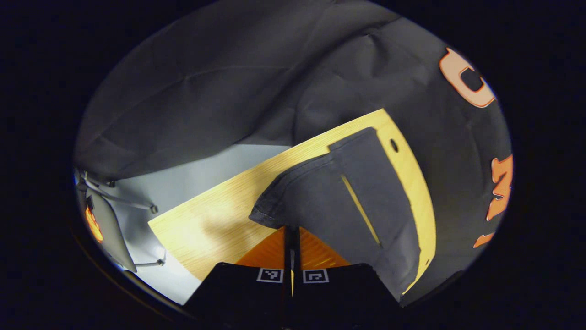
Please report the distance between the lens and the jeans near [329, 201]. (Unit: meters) Approx. 0.241 meters.
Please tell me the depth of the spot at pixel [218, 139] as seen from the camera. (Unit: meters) Approx. 0.791 meters.
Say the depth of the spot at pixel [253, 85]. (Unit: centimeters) Approx. 50.9 centimeters.
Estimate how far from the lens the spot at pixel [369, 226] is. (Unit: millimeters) Approx. 252 millimeters.
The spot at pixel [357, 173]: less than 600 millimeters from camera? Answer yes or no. Yes.
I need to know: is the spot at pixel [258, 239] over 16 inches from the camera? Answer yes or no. No.
